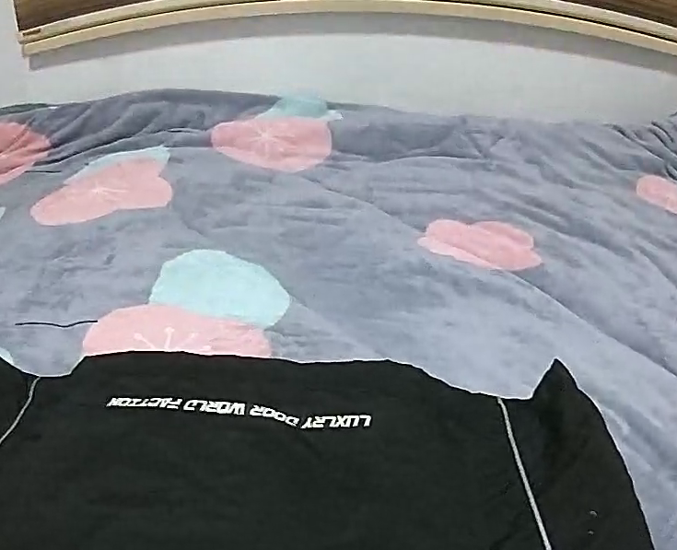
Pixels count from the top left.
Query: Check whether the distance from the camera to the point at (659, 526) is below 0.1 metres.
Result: No.
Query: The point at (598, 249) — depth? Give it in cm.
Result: Roughly 68.1 centimetres.
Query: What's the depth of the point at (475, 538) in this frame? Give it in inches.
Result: Close to 12.7 inches.
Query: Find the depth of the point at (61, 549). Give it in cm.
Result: I'd say 29.2 centimetres.
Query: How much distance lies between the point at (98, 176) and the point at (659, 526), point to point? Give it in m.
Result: My estimate is 0.888 metres.
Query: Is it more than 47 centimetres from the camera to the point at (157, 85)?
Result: Yes.
